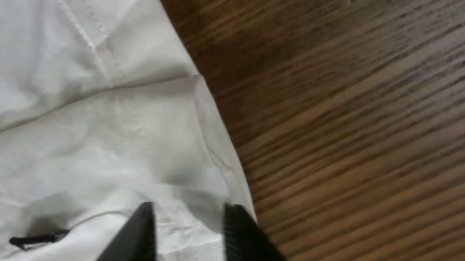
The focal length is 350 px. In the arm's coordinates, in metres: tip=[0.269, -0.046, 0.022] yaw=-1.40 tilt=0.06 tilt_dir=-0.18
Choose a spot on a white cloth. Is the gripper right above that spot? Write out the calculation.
White cloth: at (13, 24)
Where the gripper would land: (196, 172)
Offset right in the picture ≈ -0.055 m
Offset up in the picture ≈ 0.048 m
Picture right, in the arm's axes = (cos(yaw), sin(yaw)) = (cos(-1.40), sin(-1.40)) = (0.170, -0.985)
Picture up, in the arm's axes = (-sin(yaw), cos(yaw)) = (0.985, 0.170)
Move = offset right × picture right + offset up × picture up = -0.055 × (0.170, -0.985) + 0.048 × (0.985, 0.170) = (0.038, 0.062) m
Target = tip + move = (0.269, -0.046) + (0.038, 0.062) = (0.307, 0.016) m
Distance to move = √(0.038² + 0.062²) = 0.073 m
Lined up (within 0.02 m)? 0.073 ≥ 0.02, so no
